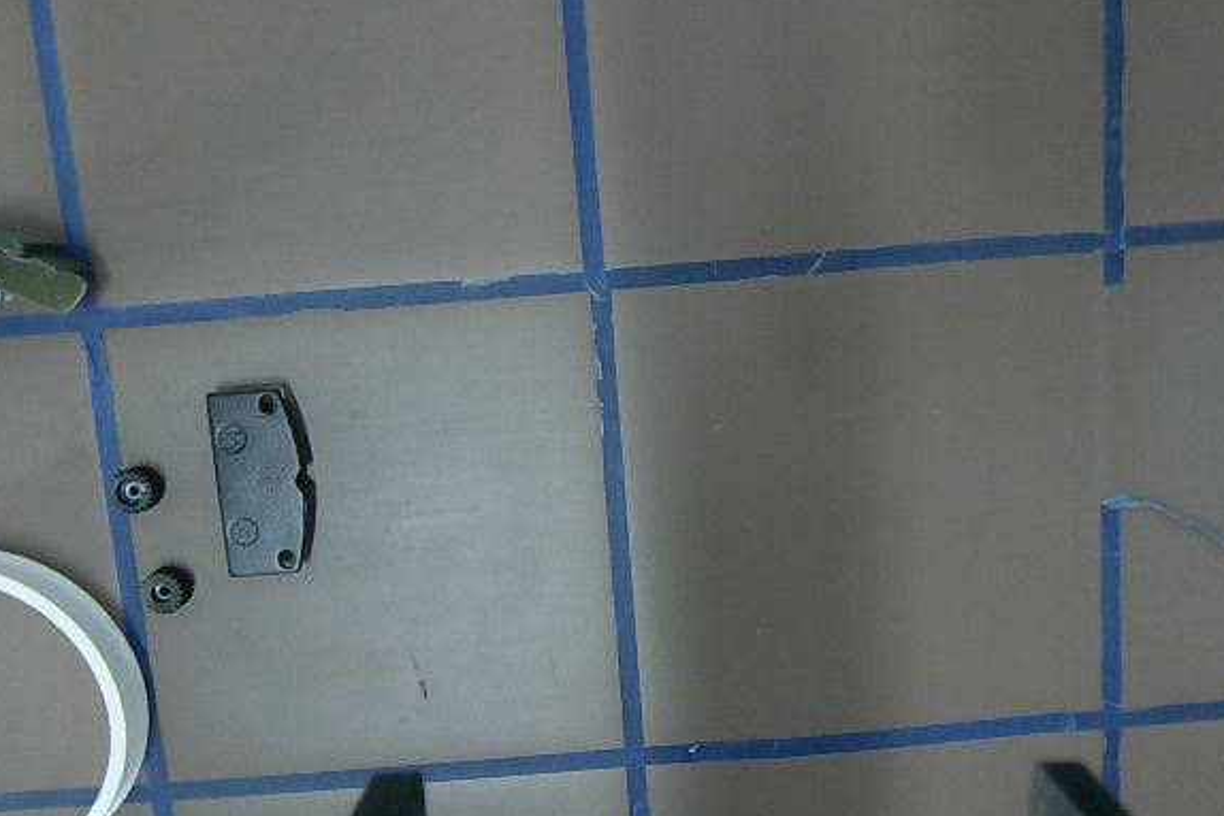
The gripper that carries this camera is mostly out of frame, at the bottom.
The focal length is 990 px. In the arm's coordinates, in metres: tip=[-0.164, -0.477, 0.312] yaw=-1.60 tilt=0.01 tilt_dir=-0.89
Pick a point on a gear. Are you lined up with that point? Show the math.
Gear: at (137, 488)
Spot straight below the gripper: (668, 483)
Gap right in the image: about -0.254 m
Gap up in the image: about 0.004 m
Image right, in the arm's axes = (cos(yaw), sin(yaw)) = (cos(-1.60), sin(-1.60)) = (-0.029, -1.000)
Image up, in the arm's axes = (-sin(yaw), cos(yaw)) = (1.000, -0.029)
Move = gap right * image right + gap up * image up = -0.254 * (-0.029, -1.000) + 0.004 * (1.000, -0.029) = (0.011, 0.254) m
Target = tip + move = (-0.164, -0.477) + (0.011, 0.254) = (-0.153, -0.223) m
Distance to move = sqrt(0.011^2 + 0.254^2) = 0.254 m
Lined up (within 0.02 m)? 0.254 >= 0.02, so no
